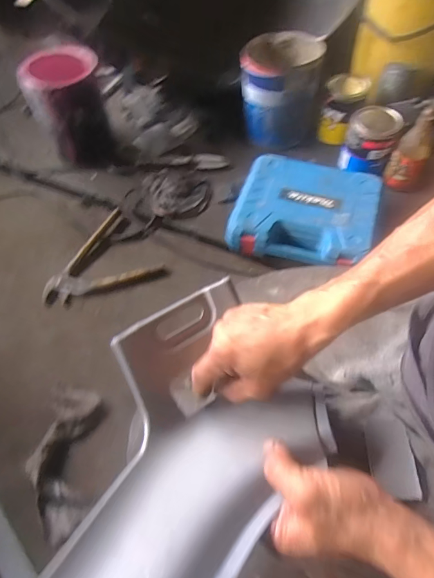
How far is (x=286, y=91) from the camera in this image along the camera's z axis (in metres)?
0.792

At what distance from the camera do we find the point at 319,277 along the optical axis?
20.76 inches

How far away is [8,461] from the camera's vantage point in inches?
22.78

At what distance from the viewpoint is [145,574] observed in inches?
9.38

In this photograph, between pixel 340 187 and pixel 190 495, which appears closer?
pixel 190 495

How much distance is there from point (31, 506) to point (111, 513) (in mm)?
372

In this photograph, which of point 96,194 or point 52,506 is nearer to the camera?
point 52,506

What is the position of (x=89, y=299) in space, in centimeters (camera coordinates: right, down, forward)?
(-25.3, 2.1, 72.3)

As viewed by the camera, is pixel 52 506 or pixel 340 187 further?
pixel 340 187

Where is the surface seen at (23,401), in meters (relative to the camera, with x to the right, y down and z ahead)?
(-0.332, 0.193, 0.626)

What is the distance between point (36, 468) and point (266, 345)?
472 millimetres

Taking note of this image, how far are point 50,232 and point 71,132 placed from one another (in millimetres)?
239

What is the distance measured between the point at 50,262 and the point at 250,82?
593mm

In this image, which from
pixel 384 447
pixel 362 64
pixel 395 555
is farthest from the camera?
pixel 362 64

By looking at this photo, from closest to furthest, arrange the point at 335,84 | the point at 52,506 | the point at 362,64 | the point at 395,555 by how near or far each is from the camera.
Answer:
the point at 395,555 < the point at 52,506 < the point at 335,84 < the point at 362,64

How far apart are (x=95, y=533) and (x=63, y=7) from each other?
86.3 centimetres

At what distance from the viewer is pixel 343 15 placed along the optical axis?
44.11 inches

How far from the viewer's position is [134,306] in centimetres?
69.6

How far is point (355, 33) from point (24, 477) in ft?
4.084

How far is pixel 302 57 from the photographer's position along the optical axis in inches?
32.93

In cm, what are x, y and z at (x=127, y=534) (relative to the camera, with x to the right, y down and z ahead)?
(-6.2, 17.1, 25.4)

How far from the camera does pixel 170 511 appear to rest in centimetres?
27.0

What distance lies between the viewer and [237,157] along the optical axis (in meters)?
0.908
